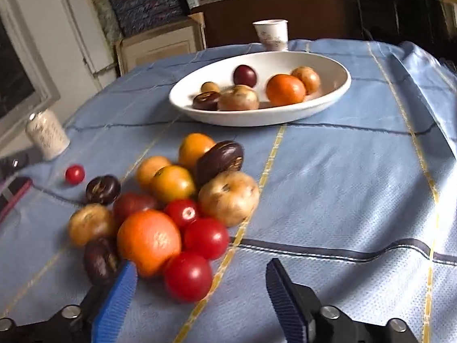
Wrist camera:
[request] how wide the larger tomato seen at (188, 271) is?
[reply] 3 centimeters
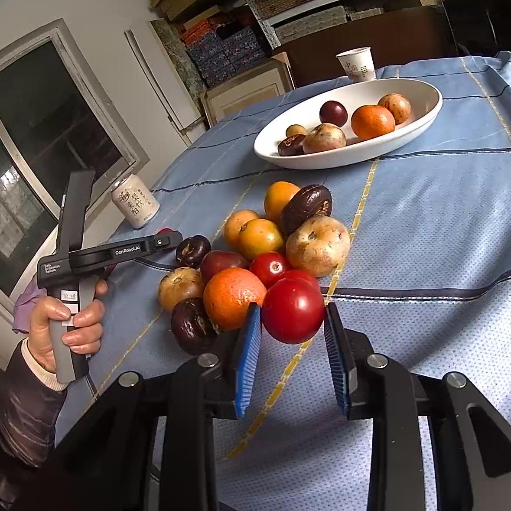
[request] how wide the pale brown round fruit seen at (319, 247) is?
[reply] 4 centimeters
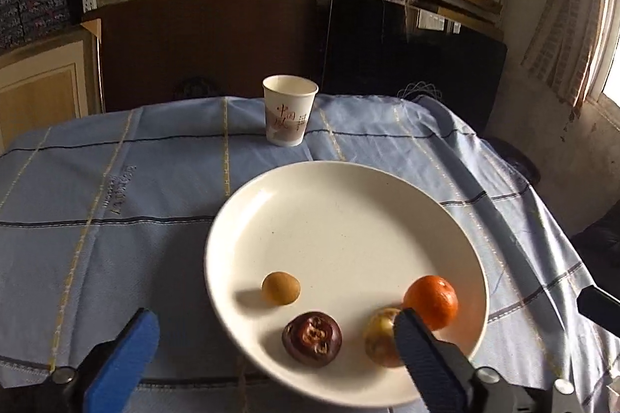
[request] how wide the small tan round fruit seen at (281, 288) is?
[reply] 3 centimeters
